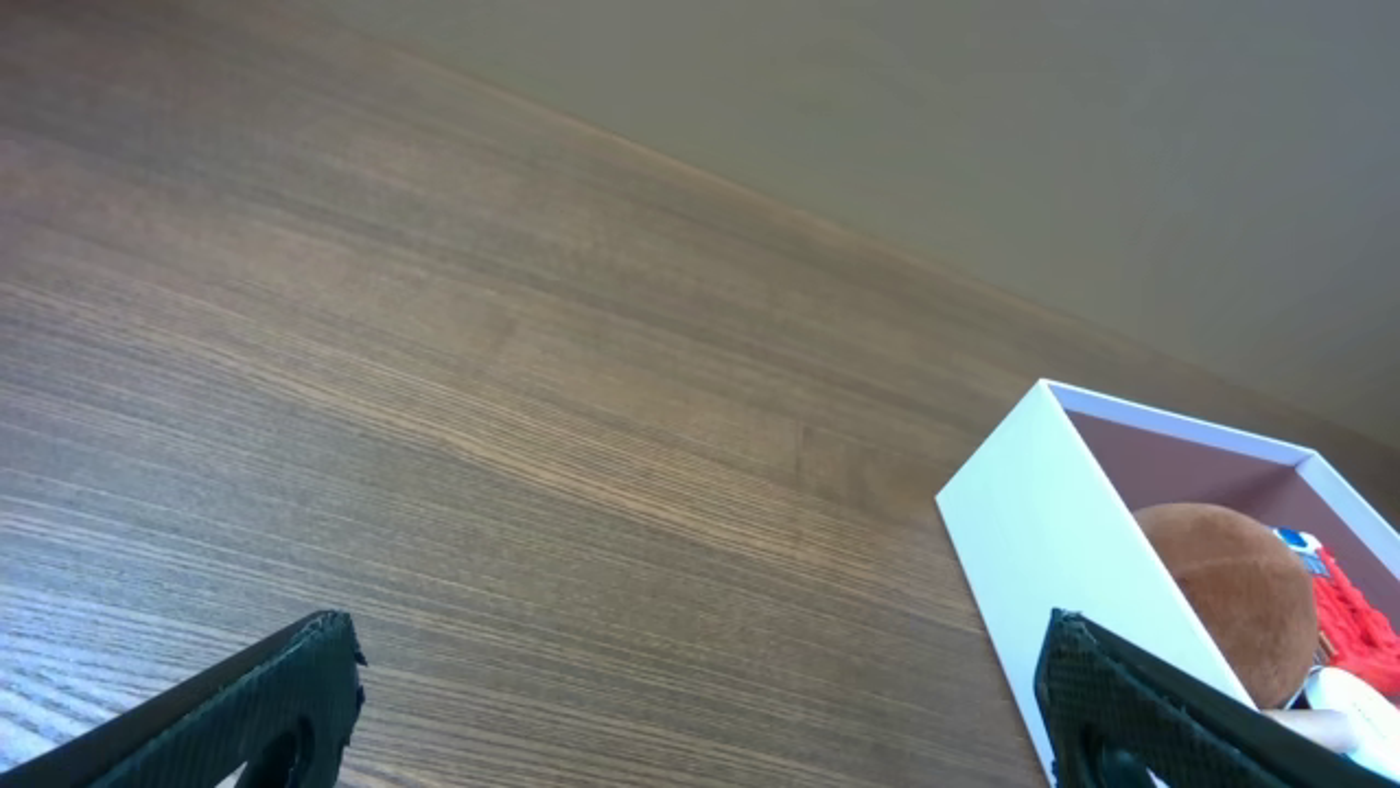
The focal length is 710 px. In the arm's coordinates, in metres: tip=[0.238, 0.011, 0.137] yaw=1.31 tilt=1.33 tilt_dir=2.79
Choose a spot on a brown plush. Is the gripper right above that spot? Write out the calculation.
Brown plush: at (1237, 570)
Where the gripper would land: below the image
Error right in the image ≈ 0.269 m
Error up in the image ≈ 0.126 m
Image right, in the arm's axes = (cos(yaw), sin(yaw)) = (cos(1.31), sin(1.31)) = (0.258, 0.966)
Image up, in the arm's axes = (-sin(yaw), cos(yaw)) = (-0.966, 0.258)
Move = error right * image right + error up * image up = 0.269 * (0.258, 0.966) + 0.126 * (-0.966, 0.258) = (-0.052, 0.292) m
Target = tip + move = (0.238, 0.011) + (-0.052, 0.292) = (0.186, 0.303) m
Length of the move = sqrt((-0.052)^2 + 0.292^2) = 0.297 m
Lined up (within 0.02 m)? 0.297 >= 0.02, so no
